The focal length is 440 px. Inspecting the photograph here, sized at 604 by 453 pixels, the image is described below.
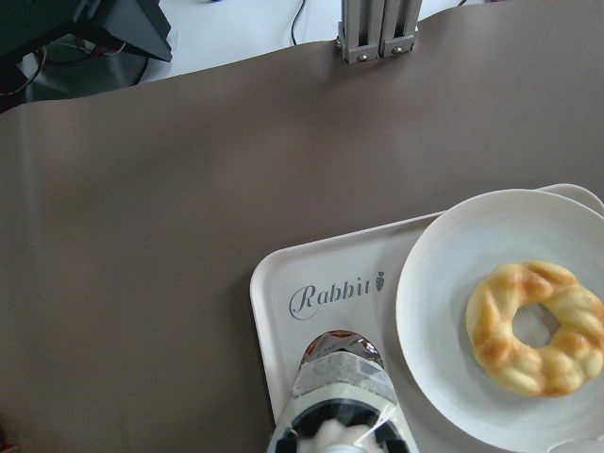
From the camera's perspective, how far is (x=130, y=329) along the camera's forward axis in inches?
15.50

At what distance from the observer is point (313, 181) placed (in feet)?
1.32

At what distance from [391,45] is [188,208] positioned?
239 mm

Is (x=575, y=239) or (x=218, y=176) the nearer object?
(x=575, y=239)

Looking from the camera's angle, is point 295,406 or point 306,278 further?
point 306,278

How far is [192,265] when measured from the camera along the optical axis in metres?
0.40

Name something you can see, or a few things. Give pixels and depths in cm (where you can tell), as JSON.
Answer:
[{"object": "bottle", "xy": [337, 416]}, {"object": "tray", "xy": [274, 293], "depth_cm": 38.4}]

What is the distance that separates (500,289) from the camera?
0.34 m

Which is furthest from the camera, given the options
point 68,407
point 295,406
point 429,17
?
point 429,17

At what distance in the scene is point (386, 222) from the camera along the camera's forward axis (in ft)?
1.27

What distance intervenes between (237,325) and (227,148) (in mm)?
165

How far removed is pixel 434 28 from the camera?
0.41 m

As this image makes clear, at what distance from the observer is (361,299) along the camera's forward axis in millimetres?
376

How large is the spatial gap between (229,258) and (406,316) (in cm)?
16.2

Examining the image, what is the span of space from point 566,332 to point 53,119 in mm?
503

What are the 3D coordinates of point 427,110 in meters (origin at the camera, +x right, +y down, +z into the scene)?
(0.115, -0.105, 0.402)

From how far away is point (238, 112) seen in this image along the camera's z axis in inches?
16.58

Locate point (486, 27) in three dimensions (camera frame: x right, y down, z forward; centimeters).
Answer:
(17.3, -18.6, 41.1)
